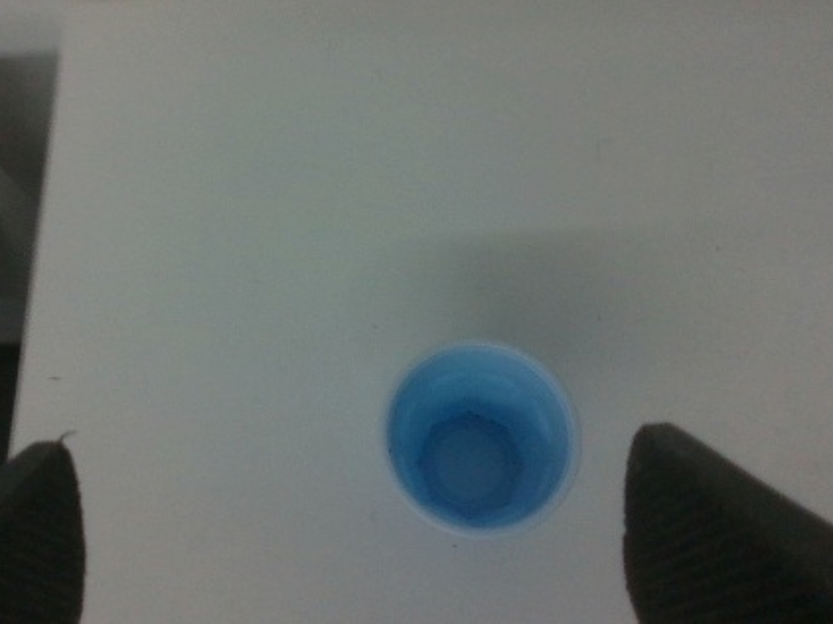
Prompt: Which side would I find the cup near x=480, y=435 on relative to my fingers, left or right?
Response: The cup near x=480, y=435 lies to the gripper's right.

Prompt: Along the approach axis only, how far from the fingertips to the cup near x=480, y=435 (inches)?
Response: In the pointing direction, the distance still to close between the jaws and the cup near x=480, y=435 is 9.4 inches.

